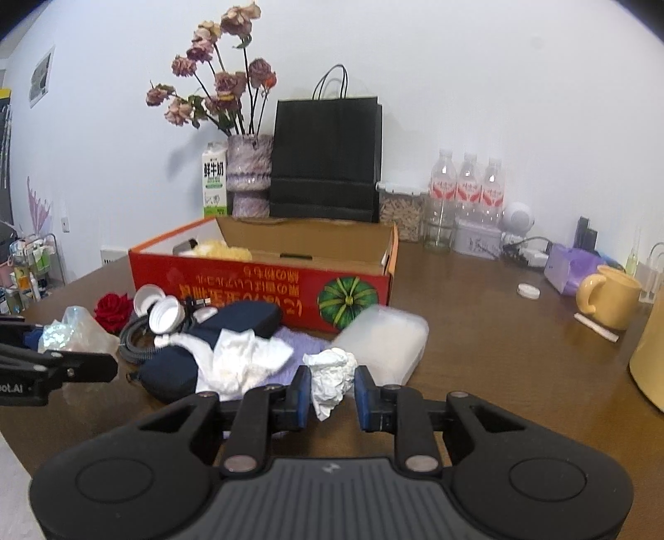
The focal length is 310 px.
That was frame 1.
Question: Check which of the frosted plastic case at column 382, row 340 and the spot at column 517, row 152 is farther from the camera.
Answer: spot at column 517, row 152

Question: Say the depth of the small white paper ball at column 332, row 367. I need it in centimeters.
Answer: 14.9

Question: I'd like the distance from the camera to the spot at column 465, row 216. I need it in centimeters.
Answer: 64.4

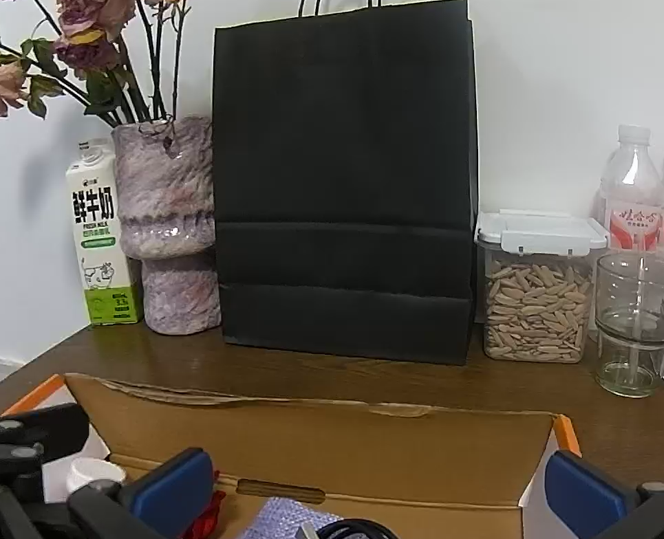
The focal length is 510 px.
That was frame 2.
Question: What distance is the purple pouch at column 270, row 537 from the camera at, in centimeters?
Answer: 19.3

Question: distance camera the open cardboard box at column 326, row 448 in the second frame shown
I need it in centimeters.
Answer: 28.1

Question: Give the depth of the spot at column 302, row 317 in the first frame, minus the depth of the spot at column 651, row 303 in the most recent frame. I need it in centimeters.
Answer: -6.2

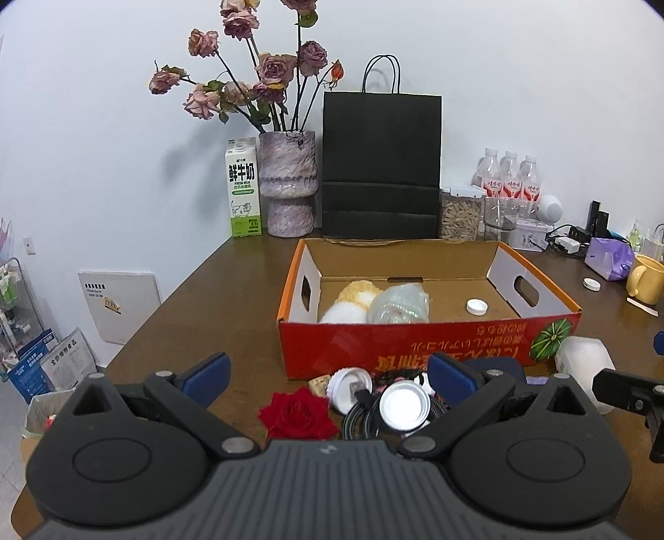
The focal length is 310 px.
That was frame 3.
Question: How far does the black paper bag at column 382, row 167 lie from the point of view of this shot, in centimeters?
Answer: 61.4

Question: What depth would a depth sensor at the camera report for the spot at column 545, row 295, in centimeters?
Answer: 32.8

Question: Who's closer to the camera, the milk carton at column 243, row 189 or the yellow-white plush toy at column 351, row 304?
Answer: yellow-white plush toy

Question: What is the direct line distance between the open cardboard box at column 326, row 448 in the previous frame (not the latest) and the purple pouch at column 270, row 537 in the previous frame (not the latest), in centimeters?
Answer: 9.1

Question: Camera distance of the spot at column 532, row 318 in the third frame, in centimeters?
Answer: 25.5

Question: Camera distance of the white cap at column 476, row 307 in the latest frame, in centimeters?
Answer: 39.2

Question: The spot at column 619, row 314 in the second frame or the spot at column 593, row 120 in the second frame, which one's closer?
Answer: spot at column 619, row 314 in the second frame

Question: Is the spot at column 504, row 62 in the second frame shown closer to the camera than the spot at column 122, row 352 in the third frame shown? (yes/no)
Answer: No.

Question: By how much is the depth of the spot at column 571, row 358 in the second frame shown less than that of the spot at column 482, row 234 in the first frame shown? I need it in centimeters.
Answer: 16.6

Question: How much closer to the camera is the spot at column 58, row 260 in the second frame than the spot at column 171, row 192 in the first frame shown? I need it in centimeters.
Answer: 16.2

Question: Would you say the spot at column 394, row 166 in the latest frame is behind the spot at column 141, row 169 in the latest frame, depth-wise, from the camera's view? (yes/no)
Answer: No.

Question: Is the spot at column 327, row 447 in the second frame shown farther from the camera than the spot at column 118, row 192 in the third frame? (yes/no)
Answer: No.

